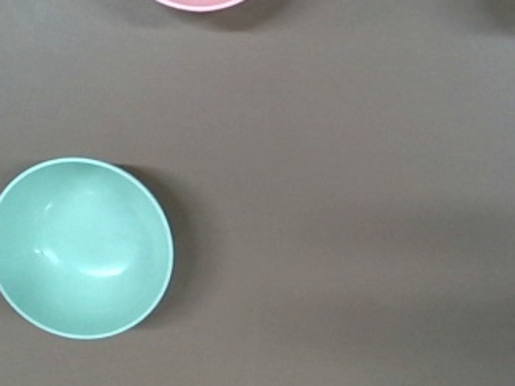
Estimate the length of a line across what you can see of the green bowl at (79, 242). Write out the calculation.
Real span: about 13.3 cm
Edges: (79, 159), (79, 338)
Span in the image = 338 - 159 = 179 px
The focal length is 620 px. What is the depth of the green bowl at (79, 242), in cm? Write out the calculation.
Distance from the camera = focal length * real span / span in the image = 620 * 13.3 / 179 = 46.1 cm
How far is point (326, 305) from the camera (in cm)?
50.2
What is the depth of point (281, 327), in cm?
50.8
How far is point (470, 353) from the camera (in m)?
0.51
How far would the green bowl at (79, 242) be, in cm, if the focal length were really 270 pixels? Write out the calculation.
Distance from the camera = focal length * real span / span in the image = 270 * 13.3 / 179 = 20.1 cm
